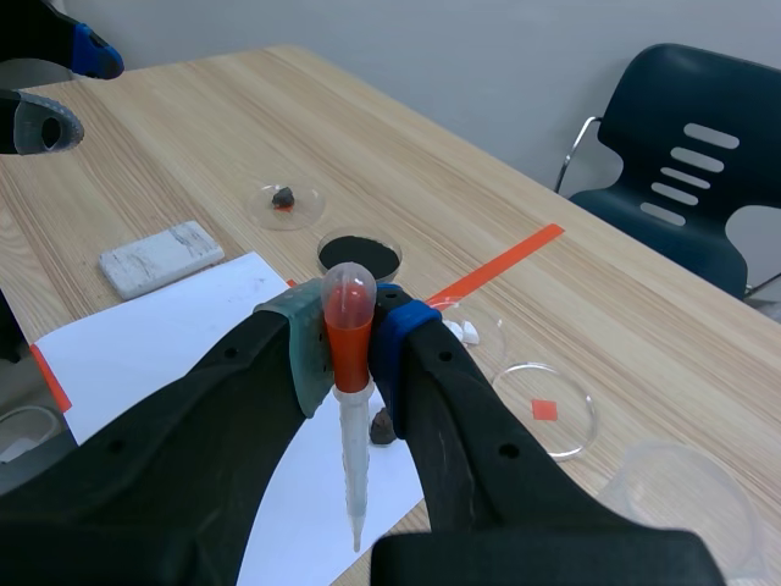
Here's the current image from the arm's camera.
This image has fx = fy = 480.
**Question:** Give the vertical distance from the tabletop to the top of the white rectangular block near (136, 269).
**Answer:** about 1.5 centimeters

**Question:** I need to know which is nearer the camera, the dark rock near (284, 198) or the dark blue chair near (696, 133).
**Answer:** the dark rock

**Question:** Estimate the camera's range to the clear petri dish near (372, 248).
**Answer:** about 52.2 centimeters

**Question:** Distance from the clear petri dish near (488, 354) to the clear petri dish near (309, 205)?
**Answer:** about 27.9 centimeters

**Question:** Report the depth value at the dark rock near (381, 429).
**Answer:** about 36.0 centimeters

